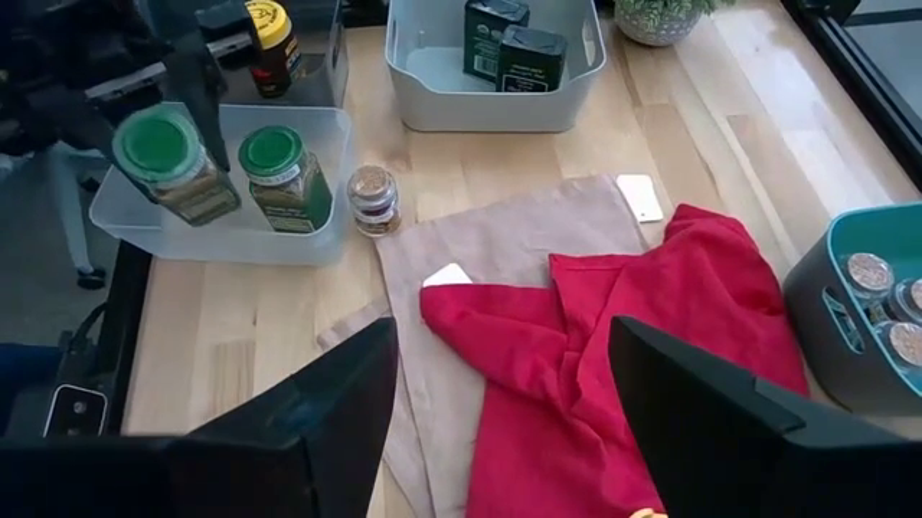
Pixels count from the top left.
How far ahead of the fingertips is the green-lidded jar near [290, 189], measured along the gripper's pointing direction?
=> 22.9 cm
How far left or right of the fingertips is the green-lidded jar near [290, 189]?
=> 13.1 cm to the left
